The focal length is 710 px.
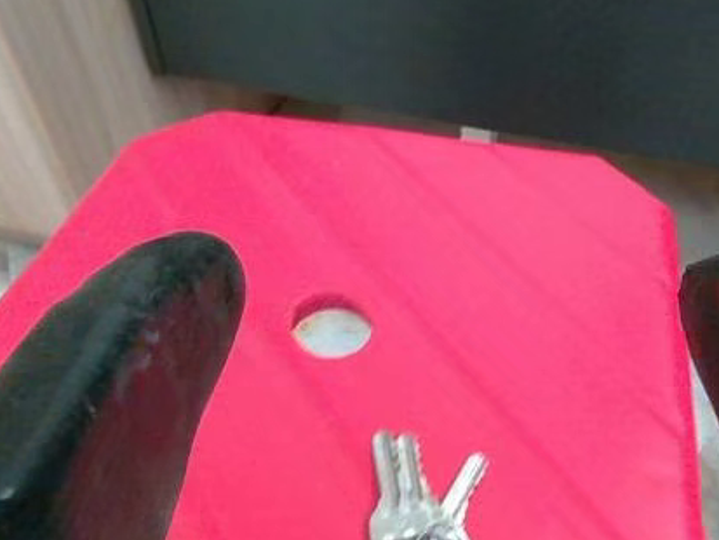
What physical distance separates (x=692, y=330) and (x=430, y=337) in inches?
5.72

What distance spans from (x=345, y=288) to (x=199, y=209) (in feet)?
0.250

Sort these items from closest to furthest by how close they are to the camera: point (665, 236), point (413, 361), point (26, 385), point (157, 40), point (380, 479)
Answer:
point (26, 385) → point (380, 479) → point (413, 361) → point (665, 236) → point (157, 40)

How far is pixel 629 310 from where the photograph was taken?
25.1 centimetres

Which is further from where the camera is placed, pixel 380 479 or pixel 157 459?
pixel 380 479

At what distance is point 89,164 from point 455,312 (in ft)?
1.977

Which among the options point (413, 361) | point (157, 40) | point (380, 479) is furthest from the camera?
point (157, 40)

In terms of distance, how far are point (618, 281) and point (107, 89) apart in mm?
631

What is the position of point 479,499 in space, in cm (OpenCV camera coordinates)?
(3.5, 6.7, 19.9)

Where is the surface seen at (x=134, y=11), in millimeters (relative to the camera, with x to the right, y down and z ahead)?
(-232, -269, 760)

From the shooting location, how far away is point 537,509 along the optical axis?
19.7cm

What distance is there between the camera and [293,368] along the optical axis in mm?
230

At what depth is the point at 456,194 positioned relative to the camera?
29.6 centimetres

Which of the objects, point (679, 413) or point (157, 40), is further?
point (157, 40)

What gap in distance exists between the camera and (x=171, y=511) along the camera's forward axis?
0.081 m

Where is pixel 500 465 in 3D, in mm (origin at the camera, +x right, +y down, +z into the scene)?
(42, 59, 206)

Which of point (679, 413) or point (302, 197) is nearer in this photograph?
point (679, 413)

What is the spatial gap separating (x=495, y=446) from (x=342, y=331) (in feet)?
0.222

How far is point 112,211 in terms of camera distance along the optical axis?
11.56 inches

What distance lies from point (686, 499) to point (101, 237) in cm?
23.0

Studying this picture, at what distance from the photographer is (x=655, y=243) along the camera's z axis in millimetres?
277

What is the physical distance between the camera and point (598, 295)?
256mm

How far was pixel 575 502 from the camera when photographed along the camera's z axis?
0.651 ft
